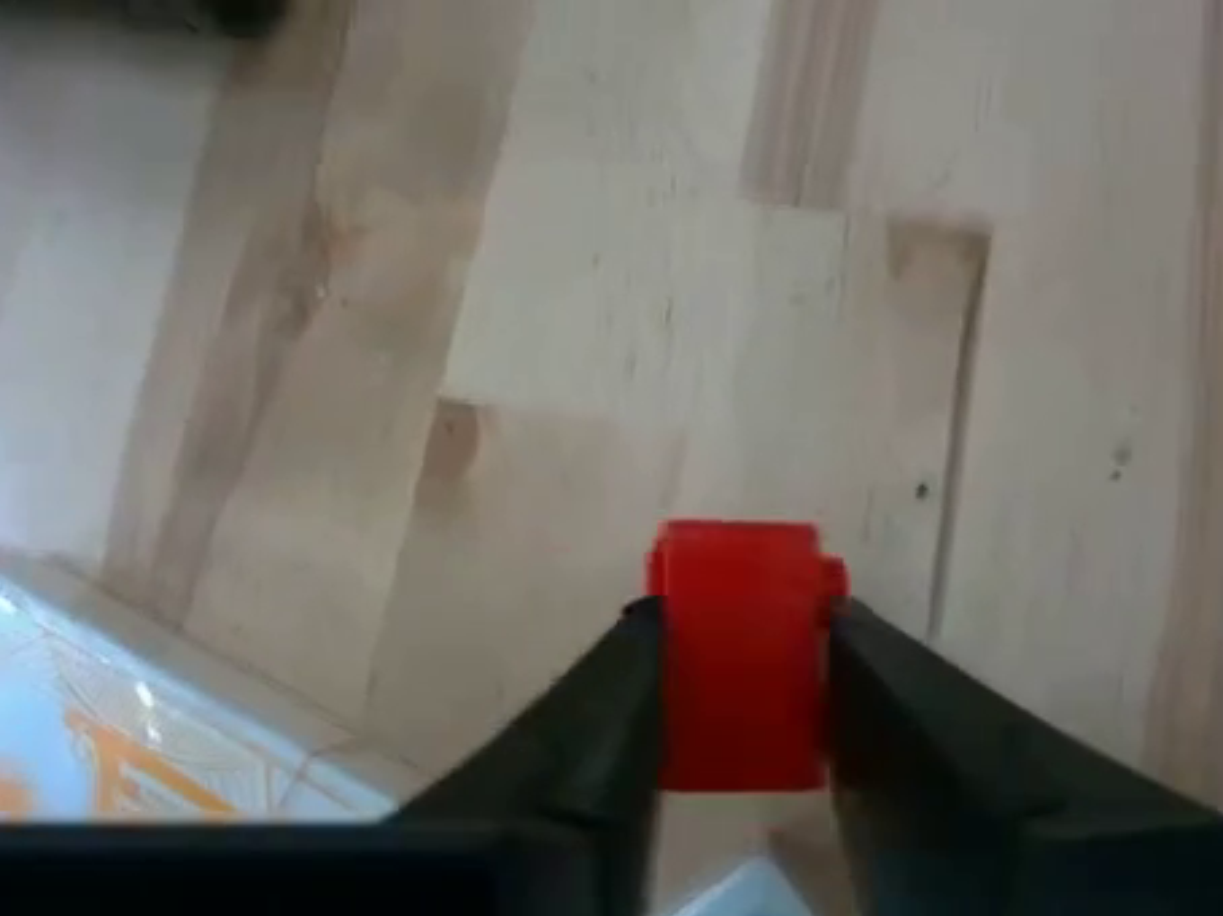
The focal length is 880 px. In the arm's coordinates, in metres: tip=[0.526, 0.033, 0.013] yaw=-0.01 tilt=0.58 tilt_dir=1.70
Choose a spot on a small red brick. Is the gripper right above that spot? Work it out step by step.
Small red brick: pixel (744, 653)
Spot straight below the gripper: (746, 637)
Error right in the image: about 0.000 m
Error up in the image: about -0.003 m
Image right, in the arm's axes = (cos(yaw), sin(yaw)) = (cos(-0.01), sin(-0.01)) = (1.000, -0.010)
Image up, in the arm's axes = (-sin(yaw), cos(yaw)) = (0.010, 1.000)
Move = error right * image right + error up * image up = 0.000 * (1.000, -0.010) + (-0.003) * (0.010, 1.000) = (0.000, -0.003) m
Goal = tip + move = (0.526, 0.033) + (0.000, -0.003) = (0.526, 0.030) m
Distance to move = sqrt(0.000^2 + (-0.003)^2) = 0.003 m
Lined up (within 0.02 m)? 0.003 < 0.02, so yes
